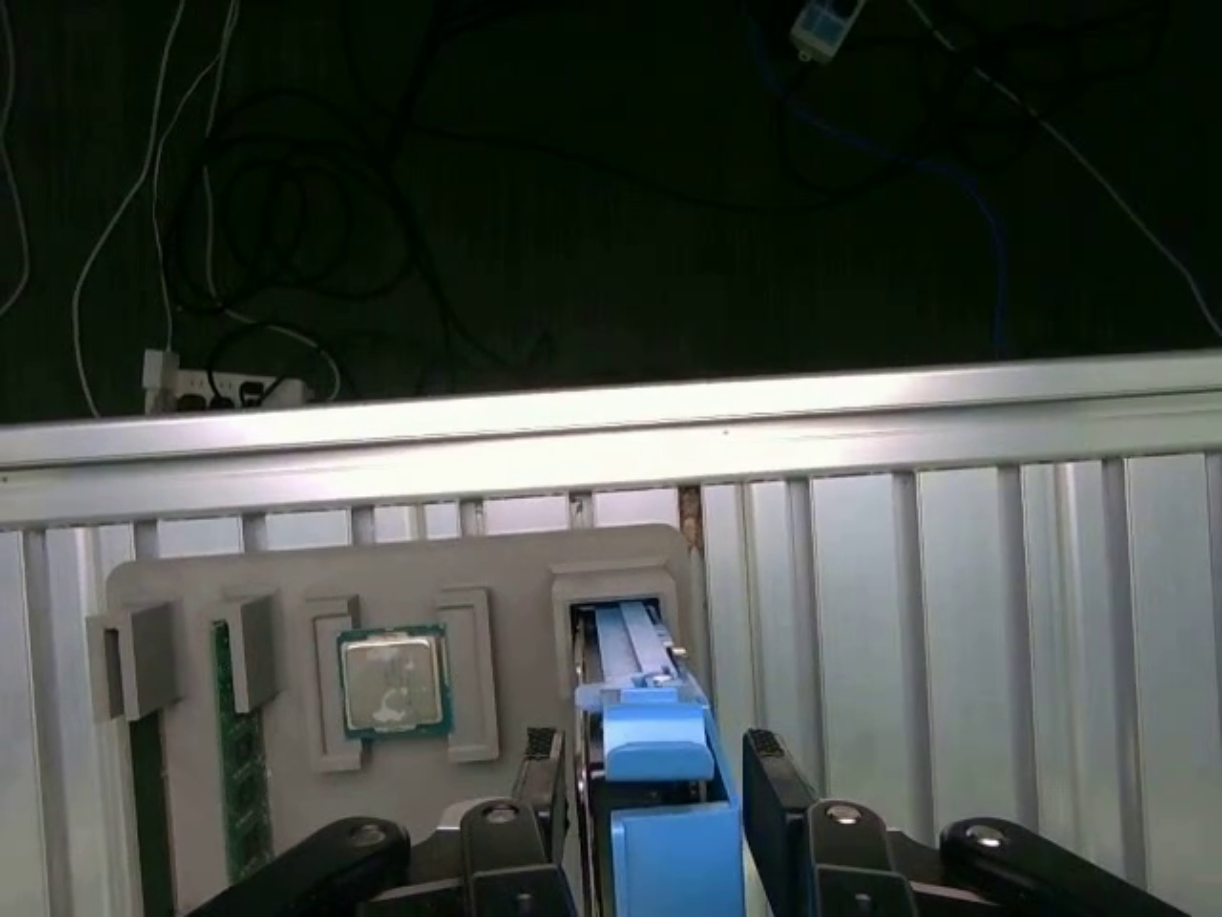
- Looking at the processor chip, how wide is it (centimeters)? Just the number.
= 3.7
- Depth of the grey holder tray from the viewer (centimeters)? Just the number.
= 26.7
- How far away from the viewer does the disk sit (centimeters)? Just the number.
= 12.4
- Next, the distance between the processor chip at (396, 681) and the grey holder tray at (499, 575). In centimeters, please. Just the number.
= 4.9
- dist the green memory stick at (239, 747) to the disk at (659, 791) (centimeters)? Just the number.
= 18.6
